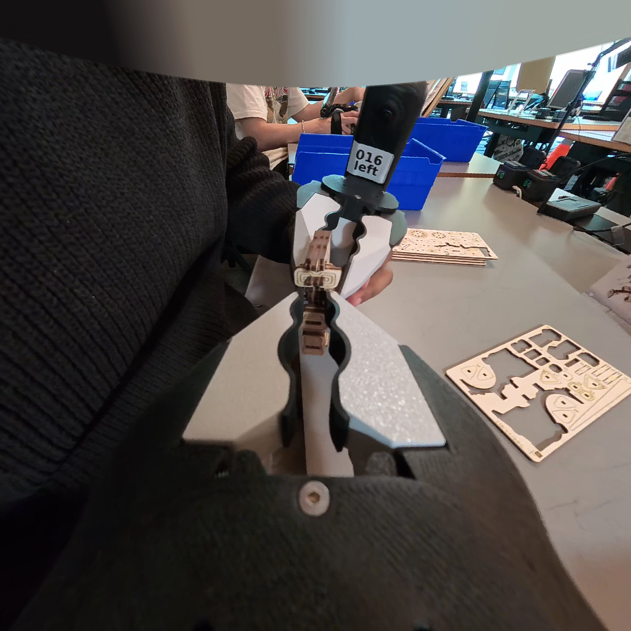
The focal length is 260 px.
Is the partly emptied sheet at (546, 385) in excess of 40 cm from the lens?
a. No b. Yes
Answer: a. No
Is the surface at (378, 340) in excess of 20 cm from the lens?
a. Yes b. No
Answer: b. No
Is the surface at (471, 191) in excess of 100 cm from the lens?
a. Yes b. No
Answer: b. No
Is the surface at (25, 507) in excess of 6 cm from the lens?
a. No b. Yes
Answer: b. Yes
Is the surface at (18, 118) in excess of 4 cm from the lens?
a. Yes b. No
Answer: a. Yes
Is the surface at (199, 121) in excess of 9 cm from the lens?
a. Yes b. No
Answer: a. Yes
